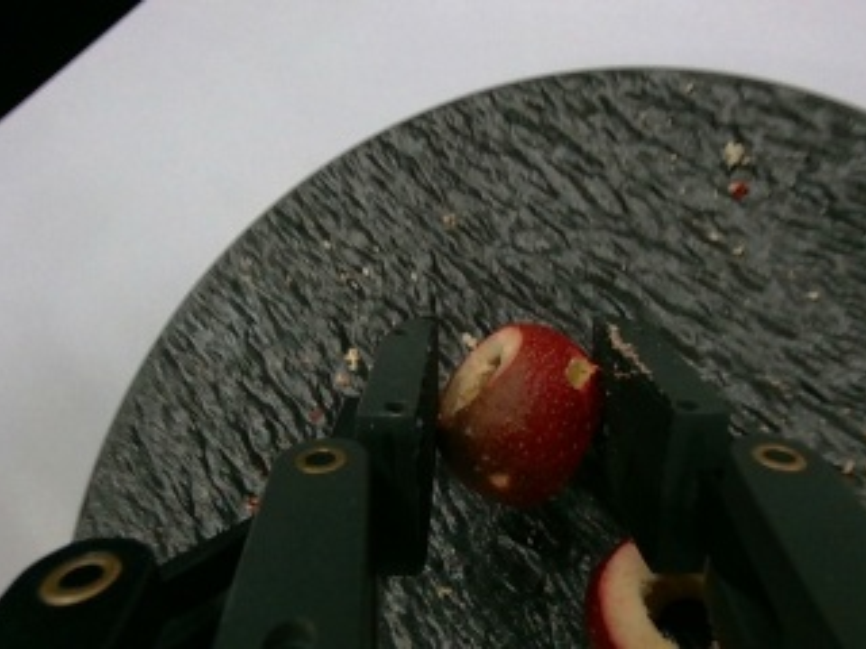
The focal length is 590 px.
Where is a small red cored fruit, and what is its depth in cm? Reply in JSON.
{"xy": [520, 401], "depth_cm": 8.8}
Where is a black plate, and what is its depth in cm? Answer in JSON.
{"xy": [845, 290], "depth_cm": 11.3}
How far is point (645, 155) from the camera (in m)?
0.147
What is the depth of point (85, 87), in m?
0.337
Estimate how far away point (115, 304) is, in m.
0.225
